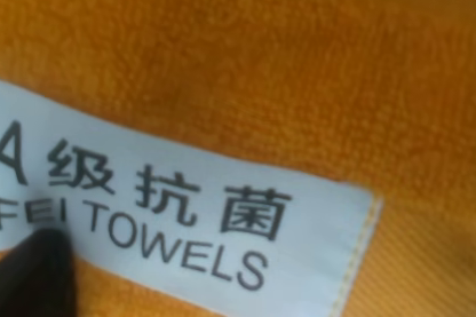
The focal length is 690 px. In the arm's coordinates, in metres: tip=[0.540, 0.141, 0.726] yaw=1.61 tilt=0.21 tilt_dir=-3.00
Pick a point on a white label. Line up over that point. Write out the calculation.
White label: at (128, 218)
Going straight down, the gripper lands at: (289, 252)
Offset right in the picture ~ -0.023 m
Offset up in the picture ~ 0.014 m
Picture right, in the arm's axes = (cos(yaw), sin(yaw)) = (cos(1.61), sin(1.61)) = (-0.039, 0.999)
Picture up, in the arm's axes = (-sin(yaw), cos(yaw)) = (-0.999, -0.039)
Move = offset right * picture right + offset up * picture up = -0.023 * (-0.039, 0.999) + 0.014 * (-0.999, -0.039) = (-0.013, -0.024) m
New position = tip + move = (0.540, 0.141) + (-0.013, -0.024) = (0.527, 0.117) m
Length of the move = sqrt((-0.013)**2 + (-0.024)**2) = 0.027 m
Already lined up (within 0.02 m)? 0.027 >= 0.02, so no
